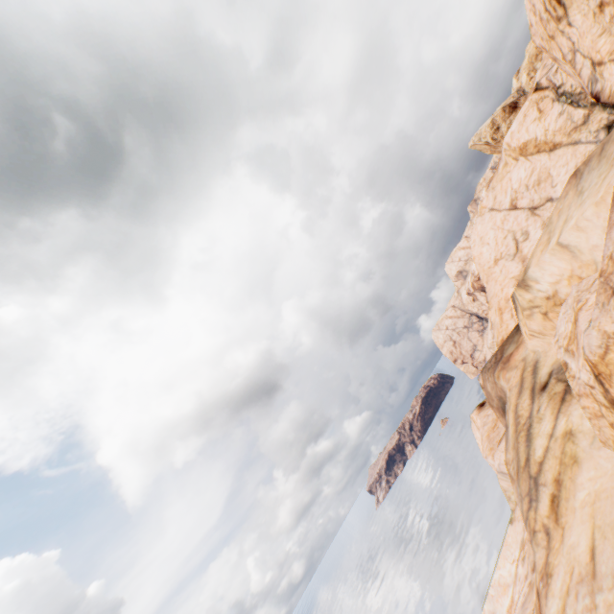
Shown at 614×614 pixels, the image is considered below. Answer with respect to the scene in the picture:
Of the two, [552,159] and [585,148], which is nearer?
[585,148]

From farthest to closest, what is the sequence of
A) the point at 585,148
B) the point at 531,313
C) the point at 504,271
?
the point at 504,271
the point at 585,148
the point at 531,313

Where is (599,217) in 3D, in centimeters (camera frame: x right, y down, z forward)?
(582, -179, 611)

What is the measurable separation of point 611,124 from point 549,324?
427 inches

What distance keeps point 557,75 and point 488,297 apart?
41.1 feet

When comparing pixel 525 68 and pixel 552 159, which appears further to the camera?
pixel 525 68

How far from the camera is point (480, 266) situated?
22.5m

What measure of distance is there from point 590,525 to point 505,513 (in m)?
68.8

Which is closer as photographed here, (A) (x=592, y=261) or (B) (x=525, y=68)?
(A) (x=592, y=261)

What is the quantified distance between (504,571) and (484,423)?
12131 millimetres

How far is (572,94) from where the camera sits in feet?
45.3

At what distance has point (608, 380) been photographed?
5555 millimetres

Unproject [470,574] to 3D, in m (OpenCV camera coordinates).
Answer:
(29.95, 48.93, 56.22)

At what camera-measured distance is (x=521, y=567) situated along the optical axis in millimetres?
13797

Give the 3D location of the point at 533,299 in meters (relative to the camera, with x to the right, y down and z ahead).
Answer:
(6.38, -0.20, 8.63)

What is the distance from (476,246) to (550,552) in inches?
812

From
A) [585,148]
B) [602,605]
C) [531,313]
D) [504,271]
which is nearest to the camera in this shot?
[602,605]

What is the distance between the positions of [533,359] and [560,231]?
4916 mm

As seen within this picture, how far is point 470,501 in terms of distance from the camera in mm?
73812

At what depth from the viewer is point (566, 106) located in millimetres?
14305

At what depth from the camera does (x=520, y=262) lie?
19109mm

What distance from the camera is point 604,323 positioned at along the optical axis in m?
5.41

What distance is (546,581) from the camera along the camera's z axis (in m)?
6.30
